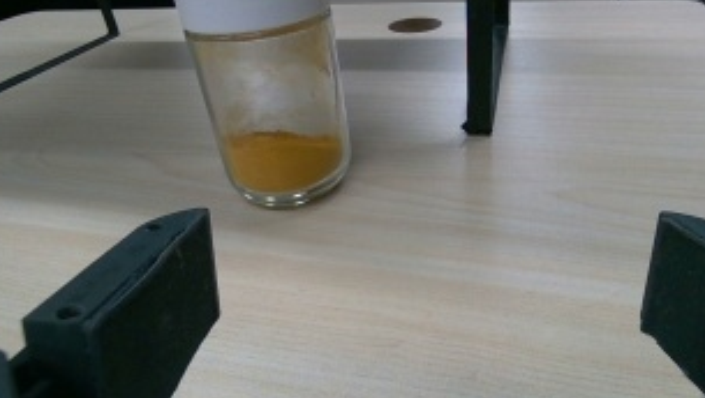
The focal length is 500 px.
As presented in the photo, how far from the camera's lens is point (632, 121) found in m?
0.30

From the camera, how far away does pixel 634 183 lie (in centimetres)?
24.7

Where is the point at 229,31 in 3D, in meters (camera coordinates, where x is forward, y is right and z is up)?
(0.205, -0.049, 0.068)

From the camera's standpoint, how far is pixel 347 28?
524mm

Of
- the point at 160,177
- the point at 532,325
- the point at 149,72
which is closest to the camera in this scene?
the point at 532,325

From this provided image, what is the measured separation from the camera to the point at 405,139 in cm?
31.0

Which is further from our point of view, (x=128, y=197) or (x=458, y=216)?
(x=128, y=197)

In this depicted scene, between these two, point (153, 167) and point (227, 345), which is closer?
point (227, 345)

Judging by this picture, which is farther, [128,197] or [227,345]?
[128,197]

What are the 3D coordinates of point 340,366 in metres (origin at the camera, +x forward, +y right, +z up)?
(0.176, -0.004, -0.059)

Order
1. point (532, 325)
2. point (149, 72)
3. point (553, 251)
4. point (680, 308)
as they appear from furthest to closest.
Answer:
point (149, 72) > point (553, 251) > point (532, 325) > point (680, 308)

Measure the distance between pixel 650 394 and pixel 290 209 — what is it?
17.3 centimetres

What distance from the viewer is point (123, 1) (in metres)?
1.40

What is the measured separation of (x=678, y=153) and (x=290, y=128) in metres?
0.21

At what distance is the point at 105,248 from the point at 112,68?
296 mm

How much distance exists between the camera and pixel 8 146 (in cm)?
35.5

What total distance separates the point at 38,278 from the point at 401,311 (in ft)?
0.54

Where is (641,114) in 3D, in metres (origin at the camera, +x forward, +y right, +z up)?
(0.306, 0.182, 0.053)

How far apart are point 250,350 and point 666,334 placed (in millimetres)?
140

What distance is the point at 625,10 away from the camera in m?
0.49

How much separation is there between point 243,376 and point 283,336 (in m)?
0.02

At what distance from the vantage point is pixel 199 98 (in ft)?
1.30

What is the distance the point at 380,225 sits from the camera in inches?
9.44
